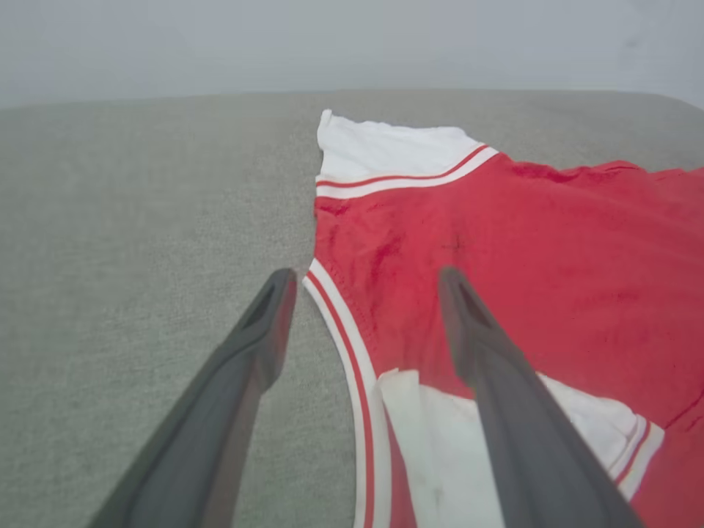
[request] Can you measure the spot at column 156, row 26 to the spot at column 595, row 221?
A. 16.8 cm B. 31.5 cm C. 9.0 cm D. 58.8 cm
[reply] D
[request] Can you measure the spot at column 435, row 163 to the spot at column 598, row 67?
A. 42.8 cm B. 66.6 cm
[reply] B
[request] Can you measure the spot at column 426, row 325 to the spot at column 136, row 51?
A. 80.3 cm B. 56.8 cm
[reply] B
[request] Of the spot at column 97, row 483 and the spot at column 426, row 325, which one is farther from the camera?
A. the spot at column 426, row 325 B. the spot at column 97, row 483
[reply] A
[request] Which object lies further away from the lens, the spot at column 435, row 163 or the spot at column 598, row 67?
A. the spot at column 435, row 163 B. the spot at column 598, row 67
[reply] B
[request] Which lies at the greater depth: the spot at column 595, row 221 or the spot at column 136, row 51?
A. the spot at column 136, row 51 B. the spot at column 595, row 221
[reply] A
